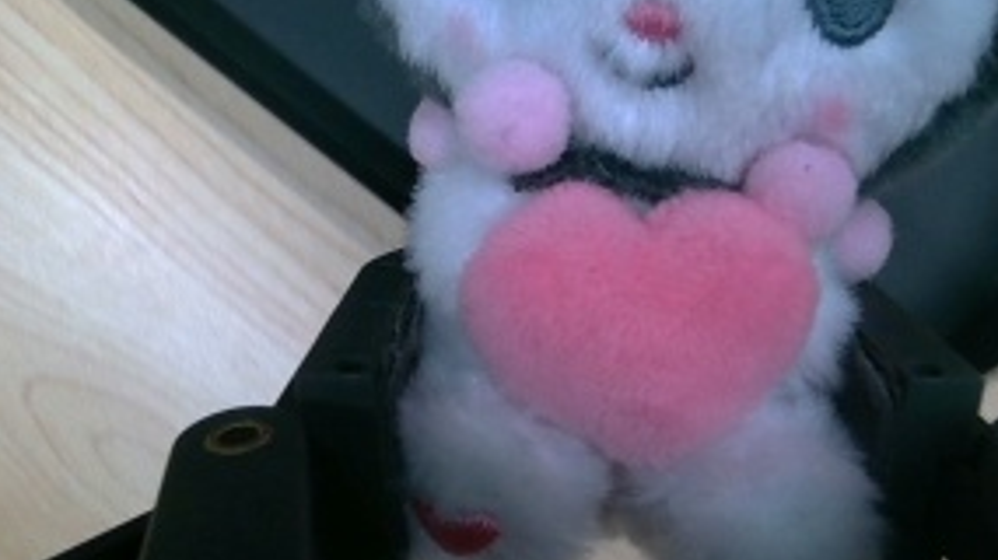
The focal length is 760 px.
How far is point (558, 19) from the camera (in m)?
0.060
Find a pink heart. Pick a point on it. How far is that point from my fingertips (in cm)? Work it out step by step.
Where the fingertips would meet: pixel (601, 323), depth ≈ 11.2 cm
Pink heart: pixel (639, 313), depth ≈ 5.9 cm
Ahead = object depth - fingertip depth = 5.9 - 11.2 = -5.3 cm
Right of the fingertips ≈ -0.1 cm
Down from the fingertips ≈ -0.4 cm
Total distance = √(ahead² + right² + down²) = √((-5.3)² + (-0.1)² + (-0.4)²) = 5.3 cm
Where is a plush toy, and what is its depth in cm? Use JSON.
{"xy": [695, 29], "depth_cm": 5.8}
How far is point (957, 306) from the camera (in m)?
0.182
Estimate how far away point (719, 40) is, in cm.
5.8
